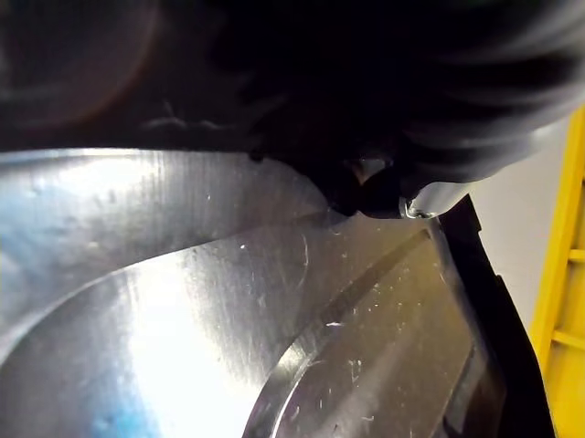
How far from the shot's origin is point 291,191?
0.124 meters

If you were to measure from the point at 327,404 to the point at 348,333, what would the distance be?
1.09 inches

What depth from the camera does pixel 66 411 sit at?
7.4 cm

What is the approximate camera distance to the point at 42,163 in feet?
0.251

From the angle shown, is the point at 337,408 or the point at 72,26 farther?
the point at 337,408

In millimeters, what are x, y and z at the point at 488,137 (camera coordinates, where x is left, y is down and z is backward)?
(-58, -28, -84)

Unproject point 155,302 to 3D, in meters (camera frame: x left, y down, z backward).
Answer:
(0.049, 0.026, -0.095)

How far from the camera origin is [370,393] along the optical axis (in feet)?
0.396

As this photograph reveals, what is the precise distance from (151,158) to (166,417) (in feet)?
0.275

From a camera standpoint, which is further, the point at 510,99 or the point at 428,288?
the point at 428,288

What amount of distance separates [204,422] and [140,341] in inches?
1.38

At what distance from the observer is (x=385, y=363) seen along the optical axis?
13.1 cm

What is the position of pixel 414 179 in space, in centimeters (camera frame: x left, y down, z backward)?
(-4.0, -1.7, -9.5)

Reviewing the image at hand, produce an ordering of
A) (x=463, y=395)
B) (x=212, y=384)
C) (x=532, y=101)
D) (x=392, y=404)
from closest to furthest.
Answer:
(x=532, y=101) < (x=212, y=384) < (x=392, y=404) < (x=463, y=395)

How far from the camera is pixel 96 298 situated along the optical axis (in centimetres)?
8.6

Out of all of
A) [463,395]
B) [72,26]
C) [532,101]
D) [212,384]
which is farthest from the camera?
[463,395]

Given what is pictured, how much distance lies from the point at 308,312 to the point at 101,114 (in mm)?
93

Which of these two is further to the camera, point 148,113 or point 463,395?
point 463,395

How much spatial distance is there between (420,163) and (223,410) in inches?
4.29

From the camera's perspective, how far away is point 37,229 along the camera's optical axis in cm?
7.7

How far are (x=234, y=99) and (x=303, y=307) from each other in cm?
7.9

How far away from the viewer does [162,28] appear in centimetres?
6.1

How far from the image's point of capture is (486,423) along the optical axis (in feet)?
0.589
